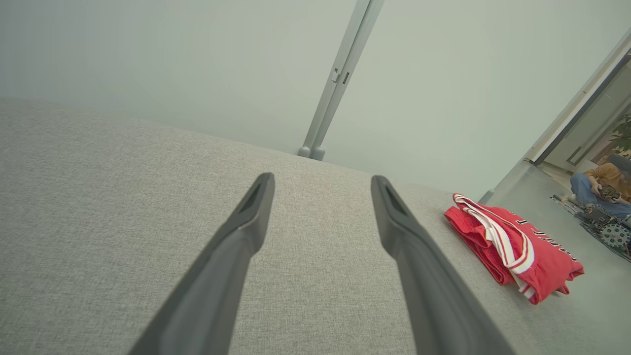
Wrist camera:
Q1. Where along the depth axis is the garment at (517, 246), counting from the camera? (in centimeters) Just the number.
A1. 37

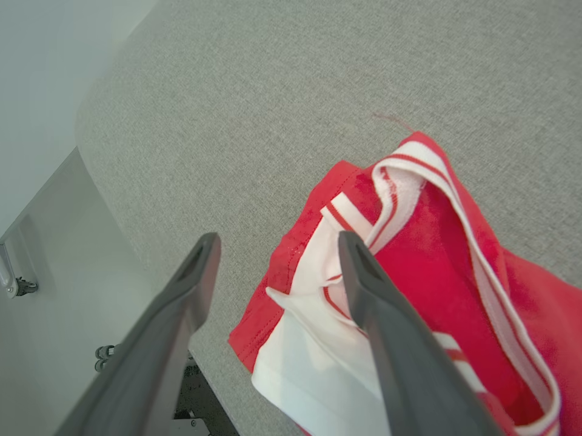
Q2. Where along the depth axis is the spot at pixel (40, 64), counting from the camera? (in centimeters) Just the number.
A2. 52

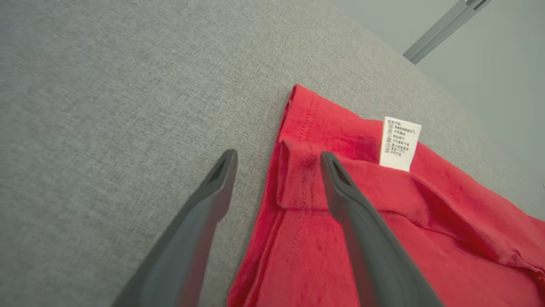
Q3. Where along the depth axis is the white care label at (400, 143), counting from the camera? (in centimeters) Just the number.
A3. 13

